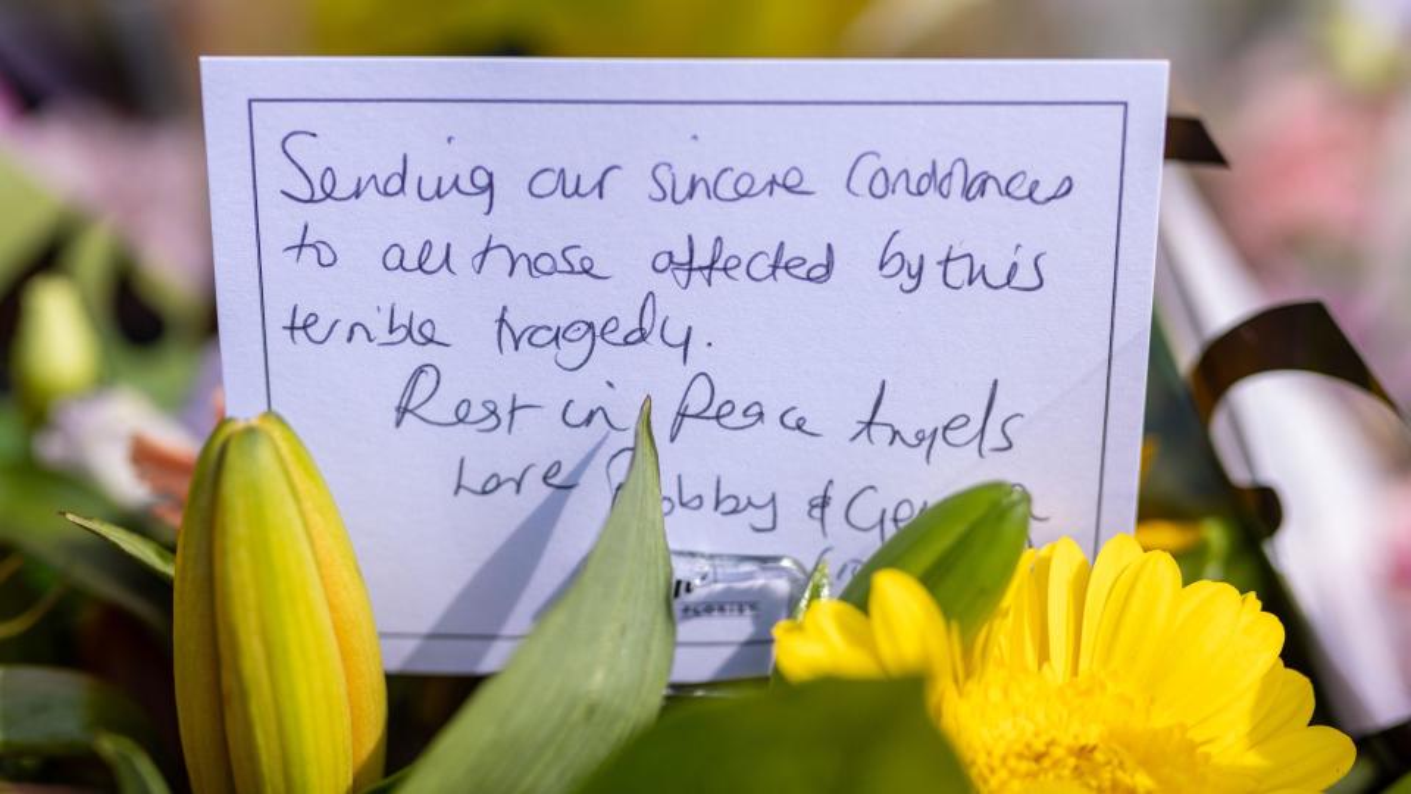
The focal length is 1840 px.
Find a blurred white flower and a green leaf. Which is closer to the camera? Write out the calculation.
Blurred white flower: at (109, 441), depth ≈ 27.1 cm
Green leaf: at (957, 552), depth ≈ 17.9 cm
Compare the depths: 17.9 < 27.1
Closer to the camera: green leaf
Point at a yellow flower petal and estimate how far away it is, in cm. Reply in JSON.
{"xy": [1101, 590], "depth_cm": 18.1}
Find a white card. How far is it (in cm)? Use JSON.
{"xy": [695, 294], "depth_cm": 20.3}
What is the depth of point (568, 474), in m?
0.21
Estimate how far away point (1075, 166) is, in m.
0.20
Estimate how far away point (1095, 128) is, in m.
0.20
